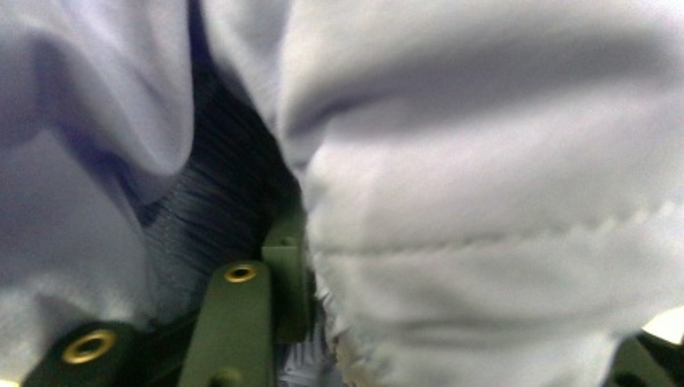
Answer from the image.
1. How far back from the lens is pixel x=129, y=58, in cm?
7cm
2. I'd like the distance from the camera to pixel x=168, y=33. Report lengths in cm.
7cm
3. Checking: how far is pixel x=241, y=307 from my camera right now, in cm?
7cm
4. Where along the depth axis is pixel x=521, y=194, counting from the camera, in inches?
2in
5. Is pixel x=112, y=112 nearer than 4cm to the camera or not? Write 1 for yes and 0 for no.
0
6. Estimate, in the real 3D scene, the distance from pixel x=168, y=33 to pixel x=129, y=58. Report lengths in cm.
1cm
